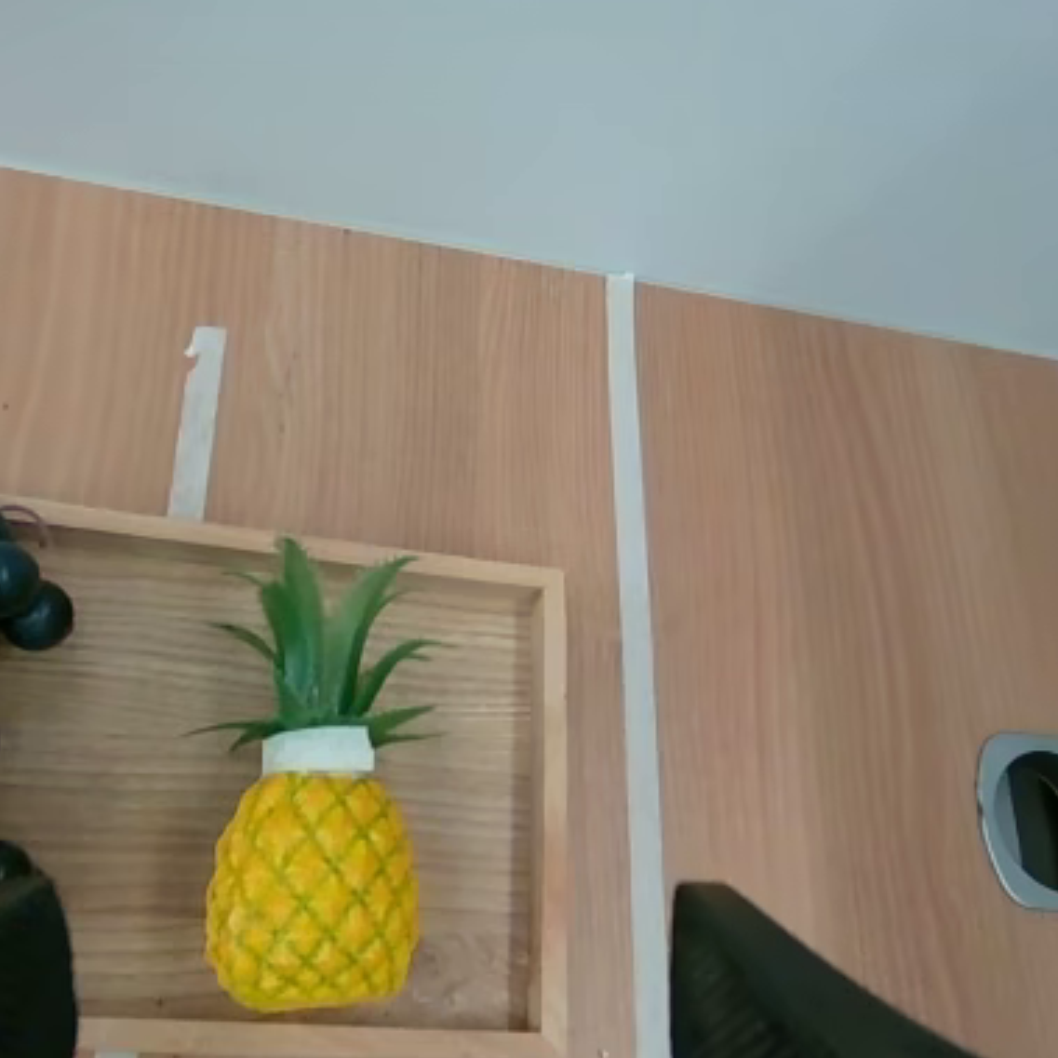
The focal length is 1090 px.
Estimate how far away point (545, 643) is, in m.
0.365
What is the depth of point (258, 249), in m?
0.421
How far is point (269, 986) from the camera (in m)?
0.274
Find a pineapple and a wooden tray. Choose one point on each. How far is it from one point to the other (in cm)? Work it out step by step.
Pineapple: pixel (314, 883), depth ≈ 27.7 cm
Wooden tray: pixel (104, 785), depth ≈ 32.9 cm
Gap in the image plane ≈ 7.4 cm
Depth gap = 32.9 - 27.7 = 5.2 cm
Straight-line distance = √(gap in the image plane² + depth gap²) = √(7.4² + 5.2²) = 9.0 cm
